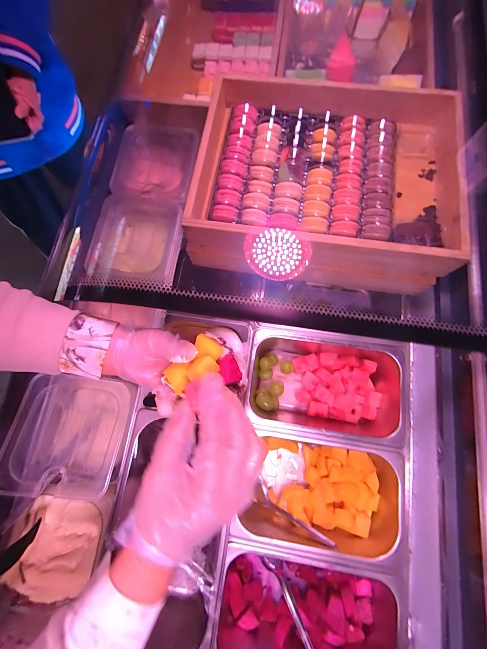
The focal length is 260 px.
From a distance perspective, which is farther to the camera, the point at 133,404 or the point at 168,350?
the point at 133,404

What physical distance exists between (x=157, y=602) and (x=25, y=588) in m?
0.381

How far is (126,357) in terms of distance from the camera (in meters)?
0.329

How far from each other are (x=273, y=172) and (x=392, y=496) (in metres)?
0.562

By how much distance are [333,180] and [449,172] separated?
18.2 centimetres

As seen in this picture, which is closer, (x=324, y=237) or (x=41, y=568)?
(x=324, y=237)

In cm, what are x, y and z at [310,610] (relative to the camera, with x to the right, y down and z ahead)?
(10.3, 44.4, 40.2)

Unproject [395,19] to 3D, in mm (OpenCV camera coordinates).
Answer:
(334, -669, 569)

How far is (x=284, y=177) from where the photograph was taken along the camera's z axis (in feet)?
1.315

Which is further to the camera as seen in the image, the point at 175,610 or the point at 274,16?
the point at 274,16

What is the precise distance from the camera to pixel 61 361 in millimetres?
324

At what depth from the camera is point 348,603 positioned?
406 mm

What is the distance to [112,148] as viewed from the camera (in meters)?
0.633

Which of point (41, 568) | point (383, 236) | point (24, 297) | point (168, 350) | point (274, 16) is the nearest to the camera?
point (168, 350)

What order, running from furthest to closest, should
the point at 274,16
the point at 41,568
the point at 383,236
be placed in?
1. the point at 274,16
2. the point at 41,568
3. the point at 383,236

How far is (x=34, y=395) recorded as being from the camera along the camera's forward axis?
0.424 metres

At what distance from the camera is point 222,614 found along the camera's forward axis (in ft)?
1.391

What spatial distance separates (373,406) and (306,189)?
1.285 feet

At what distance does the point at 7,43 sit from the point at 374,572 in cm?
110.3

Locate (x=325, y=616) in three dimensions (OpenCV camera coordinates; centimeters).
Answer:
(12.7, 45.2, 40.1)

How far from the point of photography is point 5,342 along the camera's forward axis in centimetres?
30.0

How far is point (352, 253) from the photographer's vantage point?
376mm

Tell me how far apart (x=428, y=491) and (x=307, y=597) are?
25.6cm
